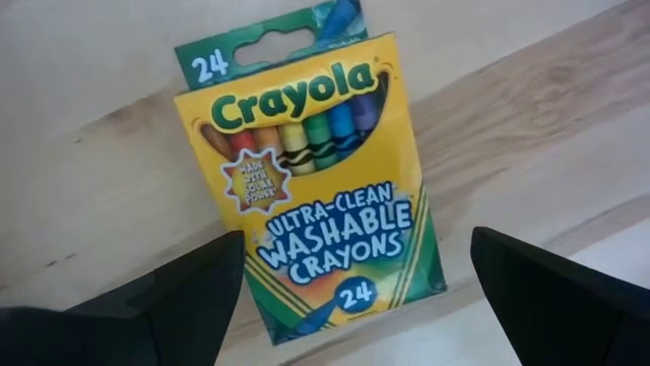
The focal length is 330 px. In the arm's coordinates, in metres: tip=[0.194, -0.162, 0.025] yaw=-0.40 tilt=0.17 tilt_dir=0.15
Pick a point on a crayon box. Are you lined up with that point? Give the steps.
Crayon box: pixel (316, 183)
Where the gripper would land: (354, 236)
Gap right in the image ≈ -0.014 m
Gap up in the image ≈ 0.020 m
Image right, in the arm's axes = (cos(yaw), sin(yaw)) = (cos(-0.40), sin(-0.40)) = (0.921, -0.389)
Image up, in the arm's axes = (-sin(yaw), cos(yaw)) = (0.389, 0.921)
Move = gap right × image right + gap up × image up = -0.014 × (0.921, -0.389) + 0.020 × (0.389, 0.921) = (-0.005, 0.024) m
Goal = tip + move = (0.194, -0.162) + (-0.005, 0.024) = (0.189, -0.138) m
Distance to move = √((-0.005)² + 0.024²) = 0.025 m
Lined up (within 0.02 m)? 0.025 ≥ 0.02, so no
